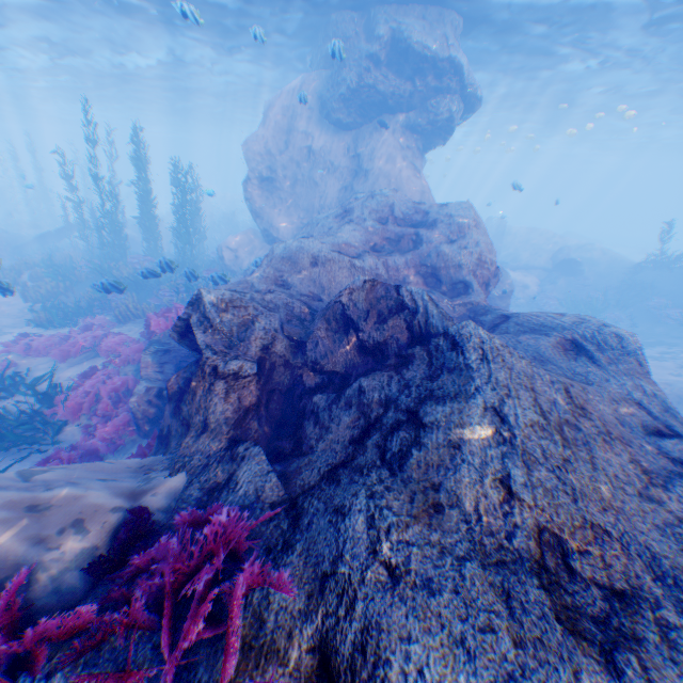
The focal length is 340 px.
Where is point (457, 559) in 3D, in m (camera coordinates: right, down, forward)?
(0.82, 1.55, 2.43)

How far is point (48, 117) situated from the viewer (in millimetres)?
48438

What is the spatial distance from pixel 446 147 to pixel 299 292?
201ft

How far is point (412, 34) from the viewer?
13836mm

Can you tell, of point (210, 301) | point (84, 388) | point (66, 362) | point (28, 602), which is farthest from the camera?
point (66, 362)

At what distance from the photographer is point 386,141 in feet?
51.8

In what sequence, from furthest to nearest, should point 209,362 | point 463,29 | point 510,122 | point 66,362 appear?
point 510,122, point 463,29, point 66,362, point 209,362

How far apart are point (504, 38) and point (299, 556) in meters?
23.5

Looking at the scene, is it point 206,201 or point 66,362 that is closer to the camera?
point 66,362

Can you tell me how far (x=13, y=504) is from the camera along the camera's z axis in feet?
9.73

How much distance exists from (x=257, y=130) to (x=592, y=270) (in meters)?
24.1

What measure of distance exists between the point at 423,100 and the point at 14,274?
20930 millimetres

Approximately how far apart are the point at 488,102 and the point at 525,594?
117ft

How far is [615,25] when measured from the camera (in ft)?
49.3

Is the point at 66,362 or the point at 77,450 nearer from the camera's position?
the point at 77,450

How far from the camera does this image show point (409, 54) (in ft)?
46.8

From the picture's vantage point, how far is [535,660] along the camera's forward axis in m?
2.00

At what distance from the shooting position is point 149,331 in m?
9.65

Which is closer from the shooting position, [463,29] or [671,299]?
[463,29]

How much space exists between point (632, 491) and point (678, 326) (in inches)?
844

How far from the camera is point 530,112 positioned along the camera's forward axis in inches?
1219

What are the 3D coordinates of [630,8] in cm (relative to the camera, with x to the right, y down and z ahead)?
(1155, -1334, 1366)

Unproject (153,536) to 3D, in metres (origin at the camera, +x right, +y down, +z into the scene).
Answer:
(-1.76, 1.82, 3.19)
